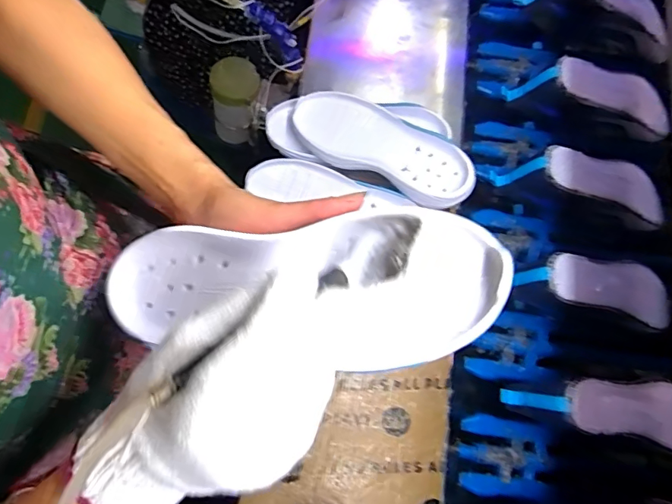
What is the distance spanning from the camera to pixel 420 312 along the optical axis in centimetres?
26.8

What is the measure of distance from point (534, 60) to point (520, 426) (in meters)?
0.555

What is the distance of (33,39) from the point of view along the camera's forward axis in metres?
0.296

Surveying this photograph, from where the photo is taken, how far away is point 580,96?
0.676 meters

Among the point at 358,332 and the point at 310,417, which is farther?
the point at 358,332

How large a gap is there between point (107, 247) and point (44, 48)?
0.146m

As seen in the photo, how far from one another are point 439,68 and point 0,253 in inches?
25.65

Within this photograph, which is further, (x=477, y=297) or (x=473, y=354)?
(x=473, y=354)

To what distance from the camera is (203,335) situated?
21.7 cm

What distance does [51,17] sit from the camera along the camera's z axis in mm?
300

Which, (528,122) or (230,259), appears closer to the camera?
(230,259)

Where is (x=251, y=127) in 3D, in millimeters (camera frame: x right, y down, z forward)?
(-133, -196, 727)

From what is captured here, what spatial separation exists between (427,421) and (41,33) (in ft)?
1.801

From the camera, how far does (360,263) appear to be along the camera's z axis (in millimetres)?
262

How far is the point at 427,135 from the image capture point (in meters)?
0.595

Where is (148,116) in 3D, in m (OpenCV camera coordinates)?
(-0.131, -0.095, 0.317)

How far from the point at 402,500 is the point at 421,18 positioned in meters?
0.684

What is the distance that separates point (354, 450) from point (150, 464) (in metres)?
0.403

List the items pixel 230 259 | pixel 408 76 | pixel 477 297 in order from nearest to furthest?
pixel 477 297
pixel 230 259
pixel 408 76

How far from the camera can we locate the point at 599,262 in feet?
2.011

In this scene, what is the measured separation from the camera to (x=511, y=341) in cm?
64.6

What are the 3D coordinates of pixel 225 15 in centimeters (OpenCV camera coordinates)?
(-20.6, -43.9, 85.6)

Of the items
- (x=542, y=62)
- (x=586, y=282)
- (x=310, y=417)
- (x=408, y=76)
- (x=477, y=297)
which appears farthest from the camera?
(x=542, y=62)
